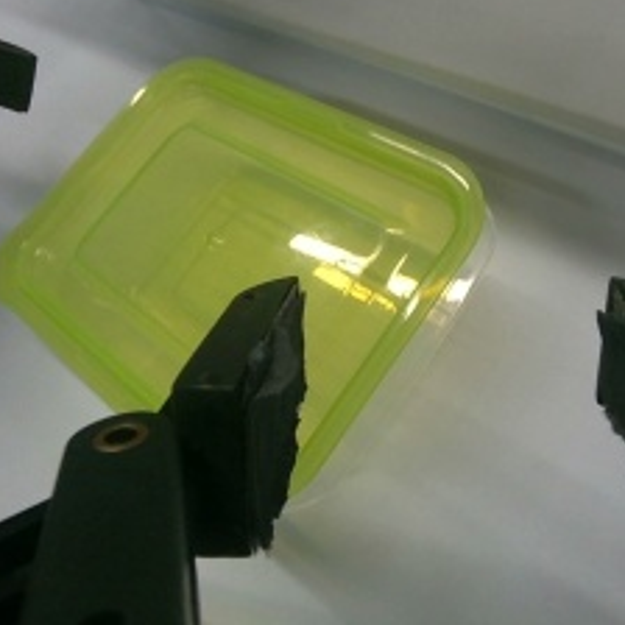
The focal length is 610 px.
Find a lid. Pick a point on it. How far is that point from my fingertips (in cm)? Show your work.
Where the fingertips would meet: pixel (448, 325), depth ~ 11.2 cm
Lid: pixel (344, 252), depth ~ 19.3 cm
Ahead = object depth - fingertip depth = 19.3 - 11.2 = 8.1 cm
Right of the fingertips ~ -2.7 cm
Down from the fingertips ~ -1.8 cm
Distance = sqrt(ahead**2 + right**2 + down**2) = sqrt(8.1**2 + (-2.7)**2 + (-1.8)**2) = 8.7 cm
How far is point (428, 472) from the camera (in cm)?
18.9
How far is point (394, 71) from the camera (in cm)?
25.9
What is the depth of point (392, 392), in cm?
20.3
